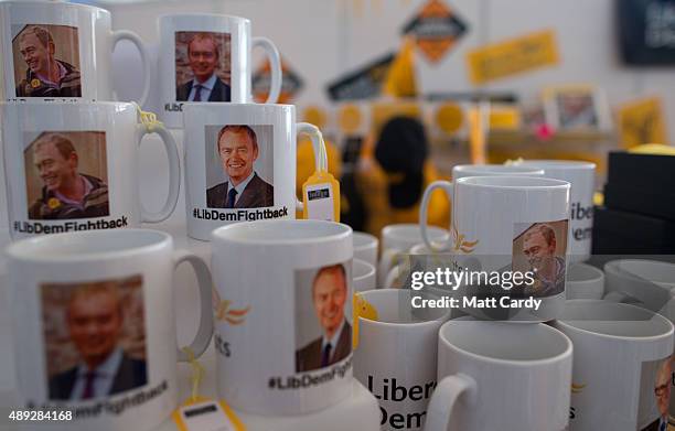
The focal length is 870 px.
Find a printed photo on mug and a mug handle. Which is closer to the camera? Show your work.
Printed photo on mug: pixel (94, 337), depth ≈ 40.2 cm
Mug handle: pixel (203, 303), depth ≈ 47.1 cm
Depths: 40.2 < 47.1
Answer: printed photo on mug
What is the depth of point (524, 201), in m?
0.502
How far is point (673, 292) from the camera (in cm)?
55.0
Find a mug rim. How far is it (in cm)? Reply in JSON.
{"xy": [86, 237], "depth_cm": 44.9}
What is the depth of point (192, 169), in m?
0.520
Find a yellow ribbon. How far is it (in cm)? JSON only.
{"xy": [194, 374], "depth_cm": 46.7}
